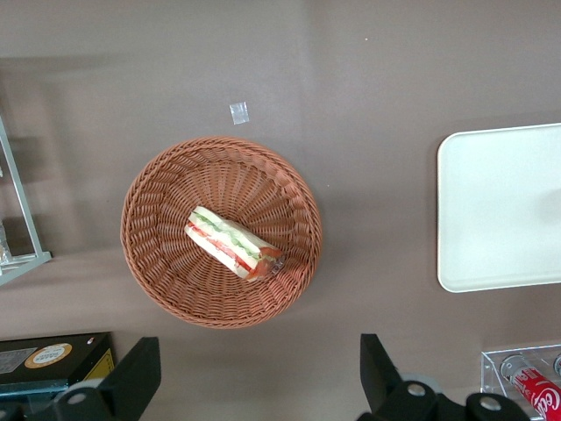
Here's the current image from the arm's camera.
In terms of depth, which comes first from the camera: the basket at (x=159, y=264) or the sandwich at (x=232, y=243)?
the sandwich
